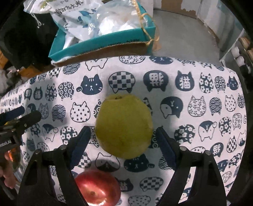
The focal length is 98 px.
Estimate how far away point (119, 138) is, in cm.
9.0
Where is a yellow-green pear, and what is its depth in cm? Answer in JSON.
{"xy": [124, 126], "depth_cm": 8.9}
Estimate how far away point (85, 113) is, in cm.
15.7
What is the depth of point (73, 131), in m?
0.155
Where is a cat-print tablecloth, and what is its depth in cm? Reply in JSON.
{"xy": [197, 88], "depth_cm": 13.0}
